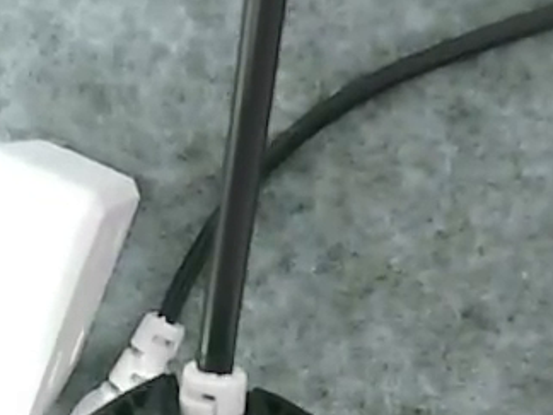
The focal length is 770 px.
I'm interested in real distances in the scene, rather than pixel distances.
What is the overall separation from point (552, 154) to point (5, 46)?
0.307 ft

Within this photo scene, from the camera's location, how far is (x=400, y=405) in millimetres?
137

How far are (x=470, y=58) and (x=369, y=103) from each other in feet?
0.057

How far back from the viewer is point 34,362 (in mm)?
113

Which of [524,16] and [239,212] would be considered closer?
[239,212]

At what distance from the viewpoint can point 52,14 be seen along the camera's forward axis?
0.438 feet

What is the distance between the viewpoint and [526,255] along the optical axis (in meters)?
0.133

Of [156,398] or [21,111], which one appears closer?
[156,398]

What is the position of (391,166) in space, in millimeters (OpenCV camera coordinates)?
(19, -7, 132)

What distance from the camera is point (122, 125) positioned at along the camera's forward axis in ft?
0.441

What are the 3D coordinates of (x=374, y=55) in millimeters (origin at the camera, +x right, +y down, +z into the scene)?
(16, -25, 130)

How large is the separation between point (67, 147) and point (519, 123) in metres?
0.076

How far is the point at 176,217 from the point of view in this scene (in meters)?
0.136

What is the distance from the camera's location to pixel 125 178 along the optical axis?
0.130m

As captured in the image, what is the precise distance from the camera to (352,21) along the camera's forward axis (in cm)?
12.9

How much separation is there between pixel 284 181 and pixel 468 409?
0.052m

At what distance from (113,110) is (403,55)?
0.049 metres

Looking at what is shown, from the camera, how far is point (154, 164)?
135mm

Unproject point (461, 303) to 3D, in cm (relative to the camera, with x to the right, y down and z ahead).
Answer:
(3.2, 1.7, 13.4)

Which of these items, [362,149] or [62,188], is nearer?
[62,188]

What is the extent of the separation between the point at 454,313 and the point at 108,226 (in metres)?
0.061
